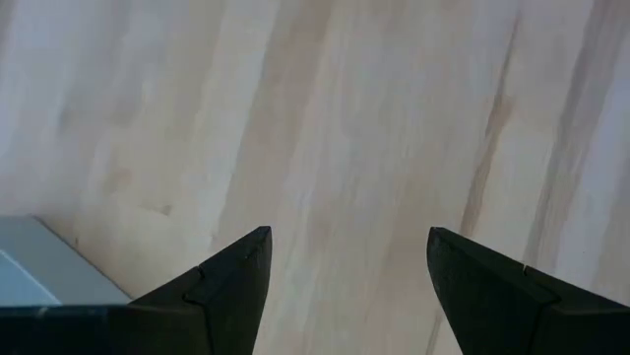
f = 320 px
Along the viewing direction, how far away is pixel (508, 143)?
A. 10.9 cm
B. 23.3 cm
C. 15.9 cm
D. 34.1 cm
B
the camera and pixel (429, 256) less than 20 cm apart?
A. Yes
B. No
A
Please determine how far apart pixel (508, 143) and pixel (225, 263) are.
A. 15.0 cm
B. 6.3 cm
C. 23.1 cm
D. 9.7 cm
C
